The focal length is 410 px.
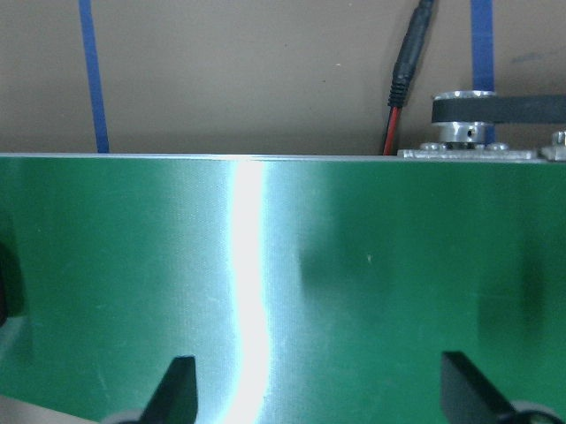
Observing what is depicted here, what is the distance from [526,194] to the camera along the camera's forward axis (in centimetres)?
15.0

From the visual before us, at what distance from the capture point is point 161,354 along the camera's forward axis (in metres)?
0.211

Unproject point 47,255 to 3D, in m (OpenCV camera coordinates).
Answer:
(-0.135, 0.026, 0.228)

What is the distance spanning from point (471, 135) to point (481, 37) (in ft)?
0.211

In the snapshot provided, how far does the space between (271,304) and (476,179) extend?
102 mm

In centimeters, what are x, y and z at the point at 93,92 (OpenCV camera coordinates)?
(-13.5, -8.1, 28.3)

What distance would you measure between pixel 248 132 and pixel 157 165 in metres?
0.072

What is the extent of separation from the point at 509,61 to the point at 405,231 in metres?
0.112

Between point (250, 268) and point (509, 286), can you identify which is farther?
point (250, 268)

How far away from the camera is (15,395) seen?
0.813 feet

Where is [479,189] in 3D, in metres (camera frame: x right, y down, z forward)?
(0.072, -0.007, 0.154)

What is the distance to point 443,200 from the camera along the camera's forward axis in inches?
6.26

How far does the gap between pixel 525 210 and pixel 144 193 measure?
0.549 feet

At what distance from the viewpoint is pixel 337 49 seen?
22.9 cm

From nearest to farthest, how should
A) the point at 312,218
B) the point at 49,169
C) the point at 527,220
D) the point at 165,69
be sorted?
1. the point at 527,220
2. the point at 312,218
3. the point at 49,169
4. the point at 165,69

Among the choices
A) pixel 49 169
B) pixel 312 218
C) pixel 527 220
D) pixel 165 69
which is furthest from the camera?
pixel 165 69

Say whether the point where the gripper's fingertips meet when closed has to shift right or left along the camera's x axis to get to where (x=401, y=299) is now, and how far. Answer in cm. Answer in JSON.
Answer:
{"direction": "right", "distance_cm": 3.6}

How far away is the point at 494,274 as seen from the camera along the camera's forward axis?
157 millimetres

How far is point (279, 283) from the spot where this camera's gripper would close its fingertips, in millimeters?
40

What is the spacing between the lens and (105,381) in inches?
8.86

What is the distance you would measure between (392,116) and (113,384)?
0.692 ft

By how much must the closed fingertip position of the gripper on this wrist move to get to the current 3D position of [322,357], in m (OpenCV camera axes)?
(0.004, 0.007, 0.024)

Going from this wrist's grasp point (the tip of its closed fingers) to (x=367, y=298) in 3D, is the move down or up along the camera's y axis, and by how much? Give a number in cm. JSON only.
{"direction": "up", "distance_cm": 2.2}

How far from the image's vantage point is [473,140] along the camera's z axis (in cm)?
17.8

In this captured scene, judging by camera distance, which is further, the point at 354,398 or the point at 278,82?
the point at 278,82

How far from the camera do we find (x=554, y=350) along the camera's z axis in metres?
0.155

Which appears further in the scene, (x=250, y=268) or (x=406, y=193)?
(x=250, y=268)
